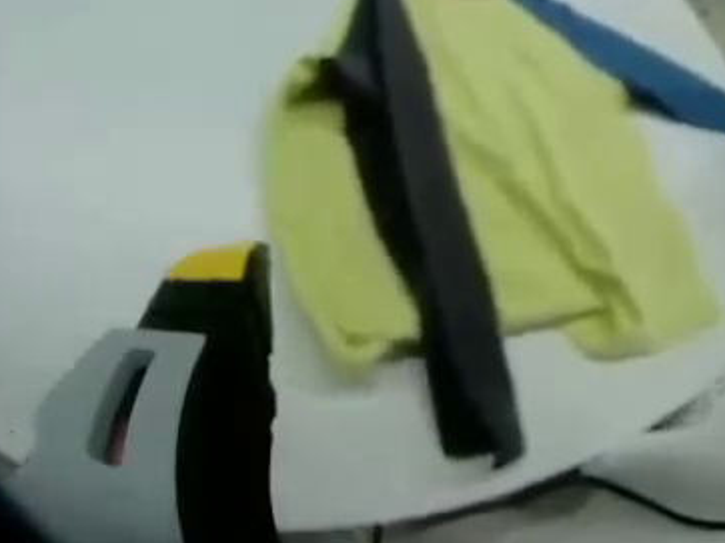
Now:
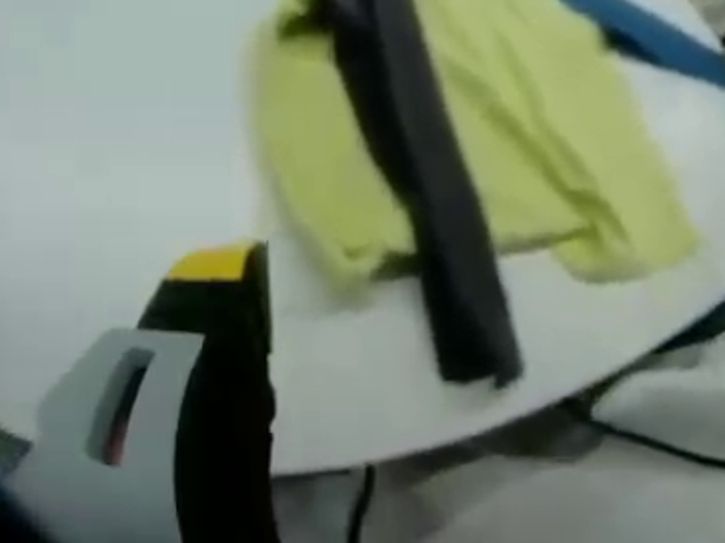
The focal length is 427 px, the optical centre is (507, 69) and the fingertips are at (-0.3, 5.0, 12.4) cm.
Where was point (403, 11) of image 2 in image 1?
[416, 75]
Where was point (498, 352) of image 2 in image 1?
[500, 430]
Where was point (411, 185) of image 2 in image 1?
[418, 265]
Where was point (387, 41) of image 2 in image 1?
[397, 108]
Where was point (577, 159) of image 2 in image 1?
[593, 234]
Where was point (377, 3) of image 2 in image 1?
[388, 66]
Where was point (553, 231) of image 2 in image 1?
[565, 311]
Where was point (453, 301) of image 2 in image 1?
[457, 379]
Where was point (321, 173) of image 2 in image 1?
[327, 253]
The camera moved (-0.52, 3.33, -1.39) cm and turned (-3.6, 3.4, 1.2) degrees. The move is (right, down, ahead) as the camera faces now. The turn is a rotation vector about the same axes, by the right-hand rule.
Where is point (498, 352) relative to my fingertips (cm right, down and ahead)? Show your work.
Match in image 1: (500, 430)
Lens distortion: too large to triangulate
Depth by eye ~ 18.0 cm
Right of the camera ~ -0.5 cm
Down from the camera ~ 14.3 cm
From the fingertips = (right, down, depth) - fingertips = (-0.5, 14.3, 18.0) - (-0.3, 5.0, 12.4) = (-0.2, 9.3, 5.6) cm
If I closed now, would that point be between the fingertips? no
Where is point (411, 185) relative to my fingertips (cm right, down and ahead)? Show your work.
Match in image 1: (418, 265)
Lens distortion: too large to triangulate
Depth by eye ~ 23.2 cm
Right of the camera ~ -5.5 cm
Down from the camera ~ 6.6 cm
From the fingertips = (right, down, depth) - fingertips = (-5.5, 6.6, 23.2) - (-0.3, 5.0, 12.4) = (-5.2, 1.6, 10.8) cm
If I closed now, would that point be between the fingertips? no
